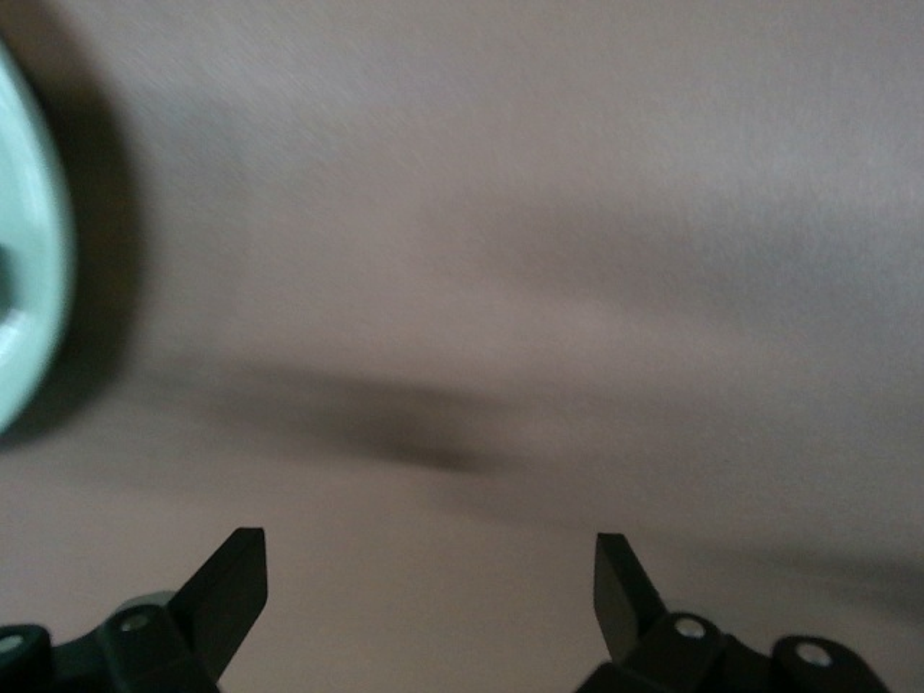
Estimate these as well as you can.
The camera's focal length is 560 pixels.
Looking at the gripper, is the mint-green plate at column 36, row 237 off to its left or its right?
left
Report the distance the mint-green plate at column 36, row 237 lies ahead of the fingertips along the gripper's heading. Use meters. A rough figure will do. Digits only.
0.02
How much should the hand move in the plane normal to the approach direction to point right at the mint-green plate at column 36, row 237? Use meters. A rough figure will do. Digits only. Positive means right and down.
-0.13, -0.10
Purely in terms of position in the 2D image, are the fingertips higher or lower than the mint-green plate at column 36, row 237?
lower
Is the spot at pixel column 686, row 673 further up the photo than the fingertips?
no
